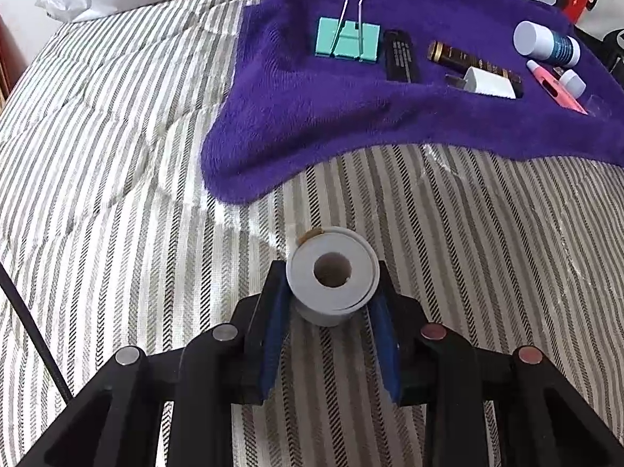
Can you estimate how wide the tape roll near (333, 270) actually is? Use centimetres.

3.0 cm

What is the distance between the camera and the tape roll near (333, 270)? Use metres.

0.107 m

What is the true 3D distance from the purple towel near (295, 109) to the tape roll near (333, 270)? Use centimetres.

7.0 cm

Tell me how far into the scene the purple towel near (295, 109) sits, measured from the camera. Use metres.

0.137 m

